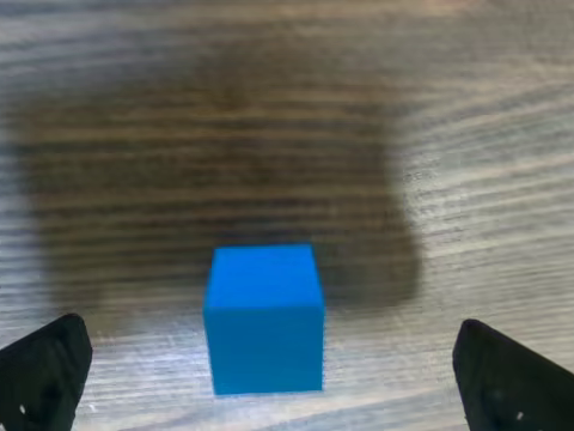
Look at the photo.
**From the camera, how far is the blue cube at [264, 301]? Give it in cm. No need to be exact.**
8 cm

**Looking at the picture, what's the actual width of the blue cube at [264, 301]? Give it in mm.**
25 mm

